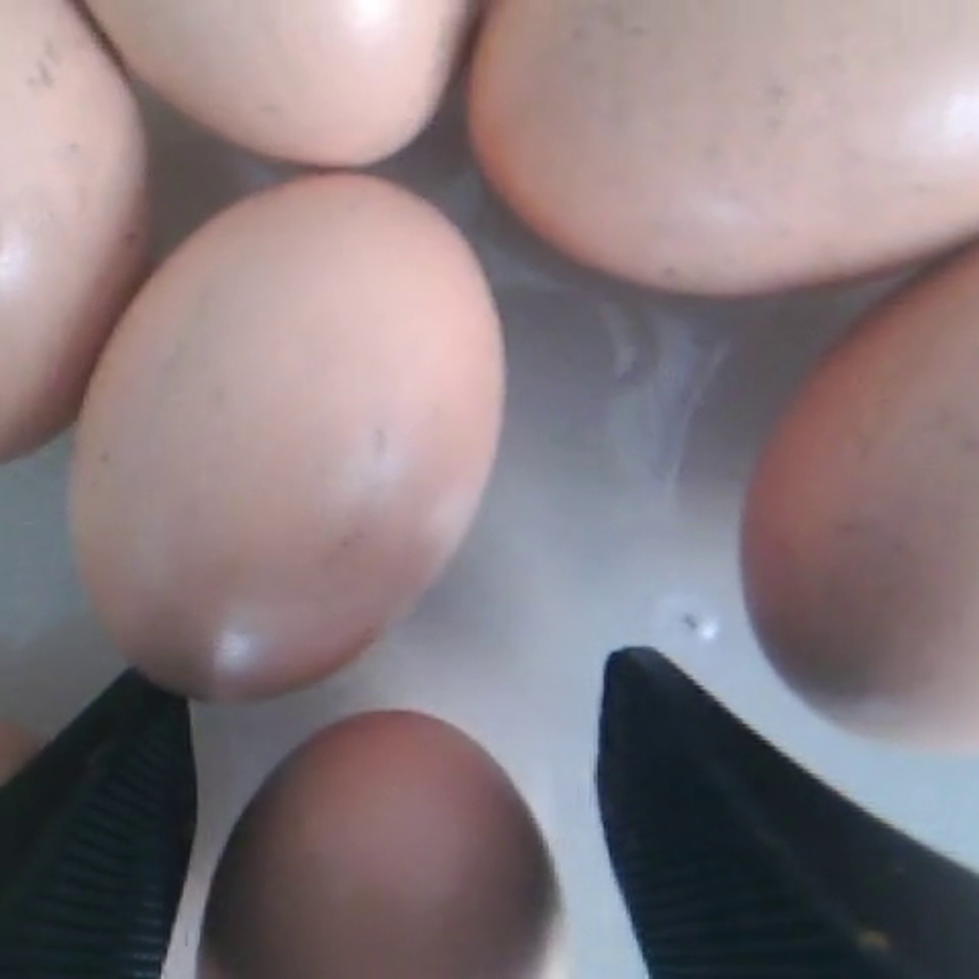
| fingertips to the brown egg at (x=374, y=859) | 25 millimeters. |
